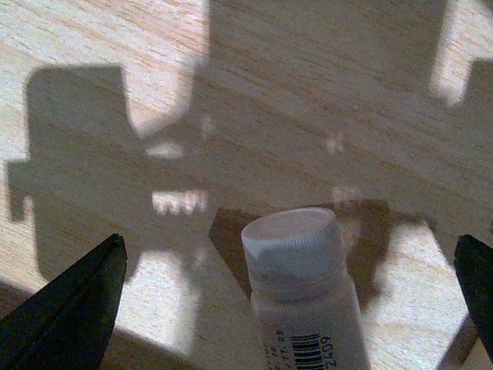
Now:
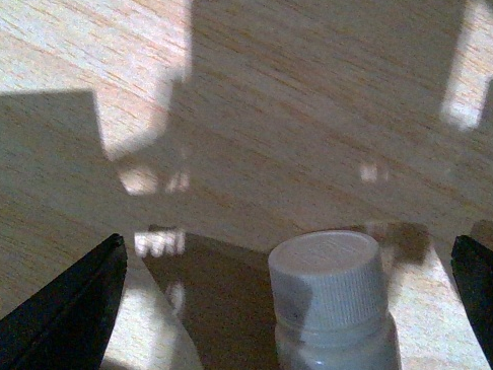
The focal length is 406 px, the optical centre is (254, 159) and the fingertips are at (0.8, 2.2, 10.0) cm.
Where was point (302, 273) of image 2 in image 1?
[264, 239]
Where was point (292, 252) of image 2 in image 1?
[261, 225]
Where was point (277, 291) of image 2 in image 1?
[248, 257]
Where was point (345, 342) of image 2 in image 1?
[304, 297]
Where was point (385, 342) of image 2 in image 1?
[341, 299]
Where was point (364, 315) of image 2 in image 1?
[320, 274]
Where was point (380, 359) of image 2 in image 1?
[337, 314]
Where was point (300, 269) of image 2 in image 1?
[263, 237]
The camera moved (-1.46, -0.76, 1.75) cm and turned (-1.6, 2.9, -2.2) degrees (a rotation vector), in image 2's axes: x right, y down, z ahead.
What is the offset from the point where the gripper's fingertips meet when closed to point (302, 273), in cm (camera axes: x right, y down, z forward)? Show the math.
Match in image 1: (264, 239)
Lens distortion: small
With the camera's turn undone = (264, 239) rotated by (1.6, -2.9, 2.2) degrees = (241, 227)
Disparity in x = 241 − 302 = -61 px
Pixels from centre = 241 − 254 = -13 px
Depth = (focal length × move right − pixels from centre × move ahead) / disparity = (406 × (-1.46) − (-13) × 1.75) / (-61) = (-592.76 − (-22.75)) / (-61) = -570.01 / (-61) = 9.3 cm
Right of the camera = (x − centre x) × depth / focal length = (302 − 254) × 9.3 / 406 = 1.1 cm
Down from the camera = (y − centre y) × depth / focal length = (273 − 159) × 9.3 / 406 = 2.6 cm
Offset = (right, down, depth) − fingertips = (1.1, 2.6, 9.3) − (0.8, 2.2, 10.0) = (0.3, 0.4, -0.7) cm
If I closed now, would that point be between the fingertips? yes
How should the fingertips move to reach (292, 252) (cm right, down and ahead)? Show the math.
Match in image 1: (261, 225)
Lens distortion: small
With the camera's turn undone = (261, 225) rotated by (1.6, -2.9, 2.2) degrees = (238, 213)
Disparity in x = 238 − 292 = -54 px
Pixels from centre = 238 − 254 = -16 px
Depth = (focal length × move right − pixels from centre × move ahead) / disparity = (406 × (-1.46) − (-16) × 1.75) / (-54) = (-592.76 − (-28)) / (-54) = -564.76 / (-54) = 10.5 cm
Right of the camera = (x − centre x) × depth / focal length = (292 − 254) × 10.5 / 406 = 1.0 cm
Down from the camera = (y − centre y) × depth / focal length = (252 − 159) × 10.5 / 406 = 2.4 cm
Offset = (right, down, depth) − fingertips = (1.0, 2.4, 10.5) − (0.8, 2.2, 10.0) = (0.2, 0.2, 0.5) cm
If I closed now, would that point be between the fingertips? yes
